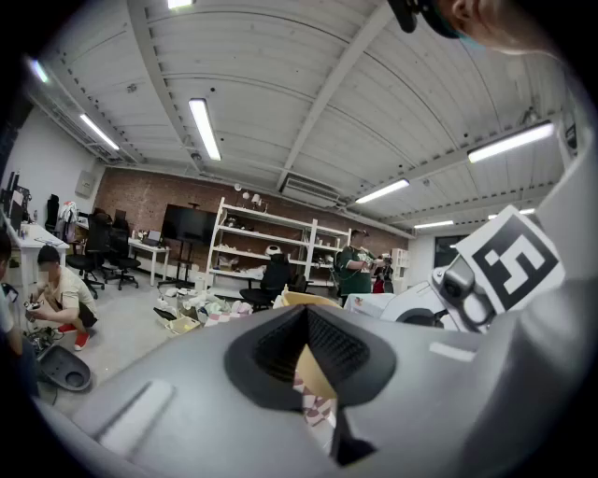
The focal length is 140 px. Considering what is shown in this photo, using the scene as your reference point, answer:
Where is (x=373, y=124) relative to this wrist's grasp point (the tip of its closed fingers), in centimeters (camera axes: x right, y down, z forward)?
(87.2, -142.9, 121.2)

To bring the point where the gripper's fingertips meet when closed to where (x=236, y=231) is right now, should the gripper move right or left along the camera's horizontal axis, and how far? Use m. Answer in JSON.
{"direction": "left", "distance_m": 1.196}

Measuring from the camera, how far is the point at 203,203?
9.226 ft

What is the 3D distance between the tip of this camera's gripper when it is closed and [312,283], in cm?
283.1

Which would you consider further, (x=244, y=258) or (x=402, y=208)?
(x=402, y=208)

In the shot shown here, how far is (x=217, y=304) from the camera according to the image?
1247mm

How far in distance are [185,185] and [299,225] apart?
288.5 cm

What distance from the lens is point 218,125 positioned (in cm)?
160.6

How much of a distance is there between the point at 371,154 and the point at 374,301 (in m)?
2.040

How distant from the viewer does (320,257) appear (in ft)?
10.534

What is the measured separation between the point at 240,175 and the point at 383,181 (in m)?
3.208

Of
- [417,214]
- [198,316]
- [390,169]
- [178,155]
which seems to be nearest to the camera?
[198,316]

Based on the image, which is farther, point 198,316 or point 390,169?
point 390,169

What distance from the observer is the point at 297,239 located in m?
3.447

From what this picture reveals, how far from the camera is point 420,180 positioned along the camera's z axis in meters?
2.063

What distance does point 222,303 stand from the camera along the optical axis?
4.526ft

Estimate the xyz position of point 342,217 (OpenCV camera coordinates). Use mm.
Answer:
(1204, -574, 3943)

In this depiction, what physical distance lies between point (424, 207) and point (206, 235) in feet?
17.030

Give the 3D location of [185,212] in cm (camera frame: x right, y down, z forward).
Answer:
(-228.5, -50.9, 232.9)

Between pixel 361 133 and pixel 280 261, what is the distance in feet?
7.593

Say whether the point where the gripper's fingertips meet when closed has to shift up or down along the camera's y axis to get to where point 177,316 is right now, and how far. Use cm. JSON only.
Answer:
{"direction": "down", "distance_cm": 92.6}

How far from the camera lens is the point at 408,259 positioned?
463.0cm

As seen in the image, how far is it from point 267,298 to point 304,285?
0.733 meters

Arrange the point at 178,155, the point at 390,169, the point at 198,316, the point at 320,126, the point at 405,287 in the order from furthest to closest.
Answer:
the point at 405,287 > the point at 178,155 > the point at 390,169 > the point at 320,126 > the point at 198,316

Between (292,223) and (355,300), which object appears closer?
(355,300)

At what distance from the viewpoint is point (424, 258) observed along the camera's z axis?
13.950 feet

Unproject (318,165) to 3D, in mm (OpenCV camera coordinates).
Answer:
(324, -1334, 2424)
